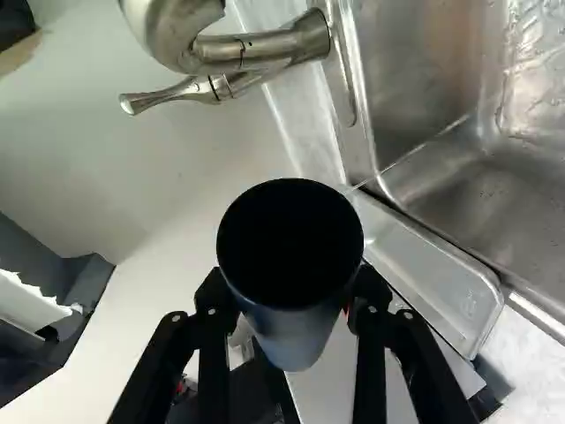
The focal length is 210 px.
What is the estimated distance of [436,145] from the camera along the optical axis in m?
0.36

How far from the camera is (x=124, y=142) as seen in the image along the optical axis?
346 millimetres

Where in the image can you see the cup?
(291, 256)

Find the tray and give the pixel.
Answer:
[428,275]

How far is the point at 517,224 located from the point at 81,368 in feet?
3.08

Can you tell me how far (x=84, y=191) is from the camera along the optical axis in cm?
35.7

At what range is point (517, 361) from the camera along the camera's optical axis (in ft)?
0.89

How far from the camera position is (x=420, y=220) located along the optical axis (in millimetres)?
313

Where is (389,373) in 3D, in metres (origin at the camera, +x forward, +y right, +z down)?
(0.366, 0.172, 0.267)

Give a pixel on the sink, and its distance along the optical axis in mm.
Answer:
(424, 79), 298 mm

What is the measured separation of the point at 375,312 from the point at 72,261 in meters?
0.53

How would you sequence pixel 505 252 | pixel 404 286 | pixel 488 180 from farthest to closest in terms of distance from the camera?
pixel 404 286 → pixel 488 180 → pixel 505 252

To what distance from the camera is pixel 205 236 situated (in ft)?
1.56

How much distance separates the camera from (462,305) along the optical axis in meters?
0.32

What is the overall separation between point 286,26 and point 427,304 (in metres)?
0.51

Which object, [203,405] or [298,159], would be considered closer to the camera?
[203,405]

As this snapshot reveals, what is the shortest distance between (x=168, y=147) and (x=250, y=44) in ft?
0.80

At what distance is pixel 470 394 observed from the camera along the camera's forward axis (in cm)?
30.9

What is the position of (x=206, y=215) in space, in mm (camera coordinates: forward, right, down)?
(454, -182, -11)
